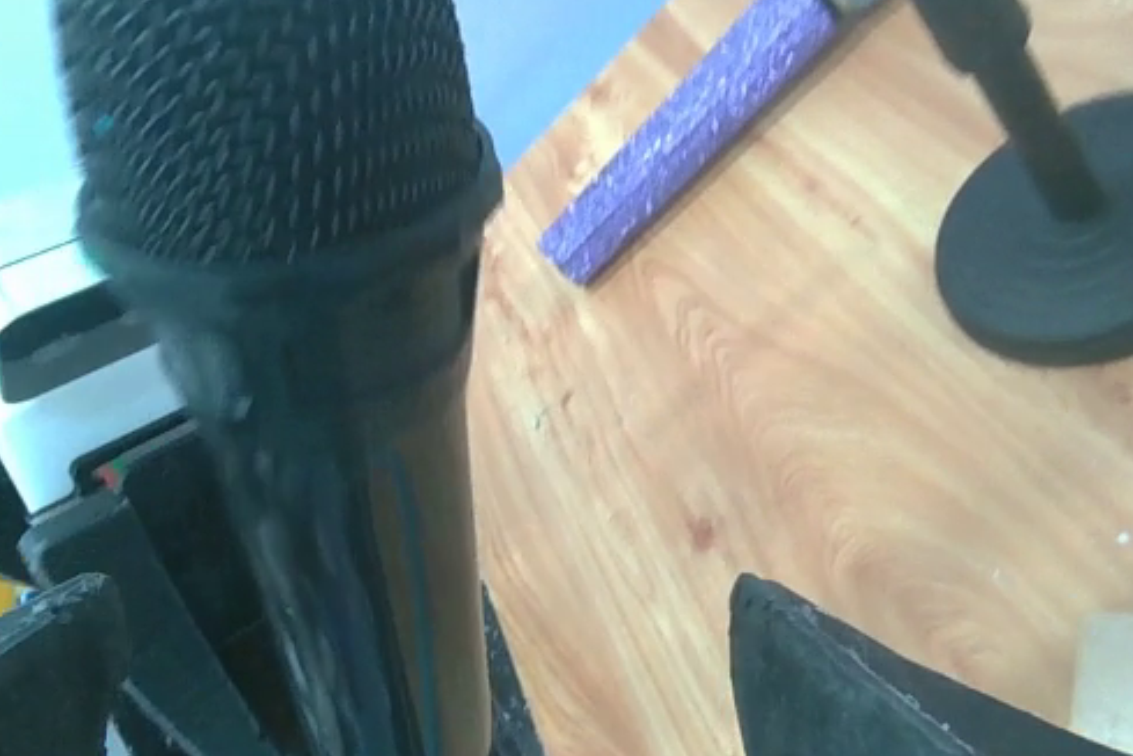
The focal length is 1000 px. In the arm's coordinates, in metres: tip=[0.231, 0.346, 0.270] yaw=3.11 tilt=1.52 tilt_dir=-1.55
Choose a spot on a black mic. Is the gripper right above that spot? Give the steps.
Black mic: pixel (283, 149)
Spot straight below the gripper: (416, 601)
Offset right in the image: about 0.041 m (measured in the arm's xy plane; from this camera angle, the point appears left of the landing spot)
Offset up in the image: about 0.009 m
Image right, in the arm's axes = (cos(yaw), sin(yaw)) = (cos(3.11), sin(3.11)) = (-1.000, 0.032)
Image up, in the arm's axes = (-sin(yaw), cos(yaw)) = (-0.032, -1.000)
Move = offset right * image right + offset up * image up = 0.041 * (-1.000, 0.032) + 0.009 * (-0.032, -1.000) = (-0.041, -0.008) m
New position = tip + move = (0.231, 0.346) + (-0.041, -0.008) = (0.190, 0.338) m
Length of the move = sqrt((-0.041)^2 + (-0.008)^2) = 0.042 m
Lined up (within 0.02 m)? 0.042 >= 0.02, so no
